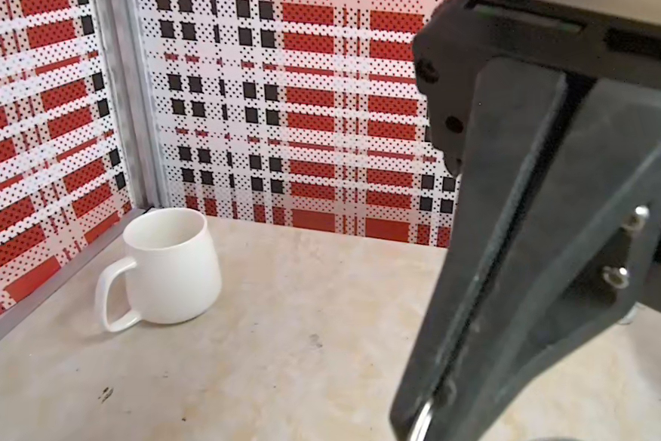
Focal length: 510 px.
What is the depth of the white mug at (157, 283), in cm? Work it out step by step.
Physical size ≈ 11.1 cm
Opposite edges: (147, 212), (163, 323)
Size in pixels = √((163 − 147)² + (323 − 212)²) = 112 px
Depth = focal length × physical size ÷ size in pixels = 510 × 11.1 ÷ 112 = 50.5 cm
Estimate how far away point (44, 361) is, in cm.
48.5
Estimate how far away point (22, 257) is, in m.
0.59
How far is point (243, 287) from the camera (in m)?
0.59
